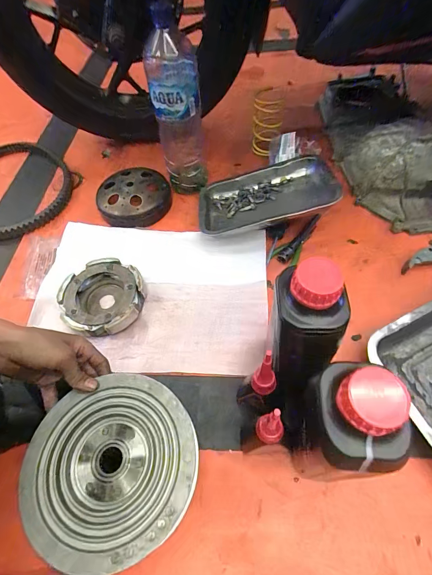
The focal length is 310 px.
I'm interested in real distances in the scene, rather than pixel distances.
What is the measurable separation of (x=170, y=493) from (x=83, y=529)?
3.48 inches

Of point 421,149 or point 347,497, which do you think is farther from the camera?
point 421,149

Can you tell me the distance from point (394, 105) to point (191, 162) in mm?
659

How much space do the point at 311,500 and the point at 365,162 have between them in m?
0.616

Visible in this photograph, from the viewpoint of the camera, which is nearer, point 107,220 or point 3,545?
point 3,545

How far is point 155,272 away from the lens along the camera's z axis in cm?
57.5

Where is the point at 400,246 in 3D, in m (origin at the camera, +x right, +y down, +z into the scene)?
(0.347, -0.076, 0.582)

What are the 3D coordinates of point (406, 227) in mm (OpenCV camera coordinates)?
(366, -115, 597)

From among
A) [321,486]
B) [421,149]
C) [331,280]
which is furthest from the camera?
[421,149]

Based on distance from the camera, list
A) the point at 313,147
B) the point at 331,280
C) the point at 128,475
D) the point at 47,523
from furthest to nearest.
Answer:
the point at 313,147, the point at 128,475, the point at 47,523, the point at 331,280

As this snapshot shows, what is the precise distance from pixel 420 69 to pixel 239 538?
4.120ft

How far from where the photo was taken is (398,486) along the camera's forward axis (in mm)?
377

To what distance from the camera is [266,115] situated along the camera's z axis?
717 mm

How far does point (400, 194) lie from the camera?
612mm

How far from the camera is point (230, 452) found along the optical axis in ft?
1.345

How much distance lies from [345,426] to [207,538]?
0.252 m

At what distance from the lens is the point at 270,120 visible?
2.398 ft

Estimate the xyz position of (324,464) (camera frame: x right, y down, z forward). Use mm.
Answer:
(137, 224, 391)

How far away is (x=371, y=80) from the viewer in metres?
0.910

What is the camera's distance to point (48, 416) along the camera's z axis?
35.7cm

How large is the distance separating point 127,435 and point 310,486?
0.234 m

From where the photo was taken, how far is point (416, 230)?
593 mm

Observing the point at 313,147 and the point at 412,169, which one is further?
the point at 313,147
